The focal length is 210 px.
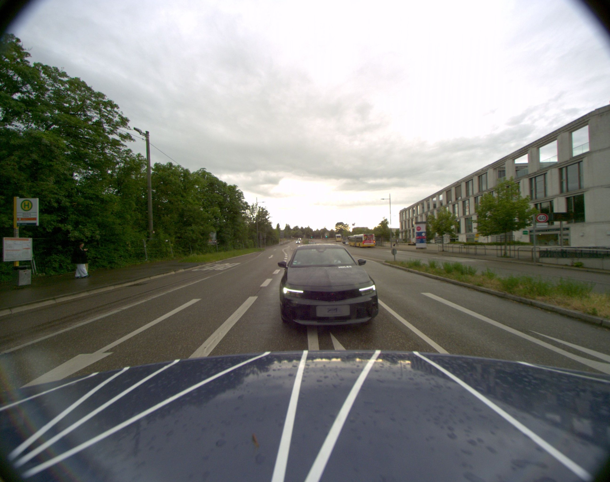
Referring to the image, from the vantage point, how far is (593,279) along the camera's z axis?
939cm

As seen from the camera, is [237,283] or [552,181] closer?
[237,283]

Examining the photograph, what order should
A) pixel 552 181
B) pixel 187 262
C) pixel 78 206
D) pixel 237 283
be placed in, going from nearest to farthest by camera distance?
pixel 237 283 < pixel 78 206 < pixel 187 262 < pixel 552 181

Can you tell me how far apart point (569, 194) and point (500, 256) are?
17368mm

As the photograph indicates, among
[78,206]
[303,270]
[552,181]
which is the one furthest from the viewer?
[552,181]

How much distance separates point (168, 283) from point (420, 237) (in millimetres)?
32228

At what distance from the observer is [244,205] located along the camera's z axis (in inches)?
1614

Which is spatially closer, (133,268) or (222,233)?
(133,268)

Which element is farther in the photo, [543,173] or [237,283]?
[543,173]

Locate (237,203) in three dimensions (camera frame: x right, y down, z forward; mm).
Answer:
(-12107, -7068, 37683)

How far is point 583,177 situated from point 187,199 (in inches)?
1827

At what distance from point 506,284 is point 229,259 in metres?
20.5

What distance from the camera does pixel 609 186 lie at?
75.2 ft

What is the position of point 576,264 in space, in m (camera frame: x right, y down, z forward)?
(15.06, 1.19, 11.94)

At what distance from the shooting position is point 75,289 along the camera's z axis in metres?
8.20

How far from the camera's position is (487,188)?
40.9 meters

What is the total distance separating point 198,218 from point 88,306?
70.1ft

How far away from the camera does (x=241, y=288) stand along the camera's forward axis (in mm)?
7956

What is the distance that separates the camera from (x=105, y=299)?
7363 mm

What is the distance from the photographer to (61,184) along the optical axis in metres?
11.4

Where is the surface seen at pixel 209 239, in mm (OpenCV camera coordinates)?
(-12622, -458, 27893)

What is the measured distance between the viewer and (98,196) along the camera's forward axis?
12.5 meters

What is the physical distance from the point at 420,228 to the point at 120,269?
3449cm
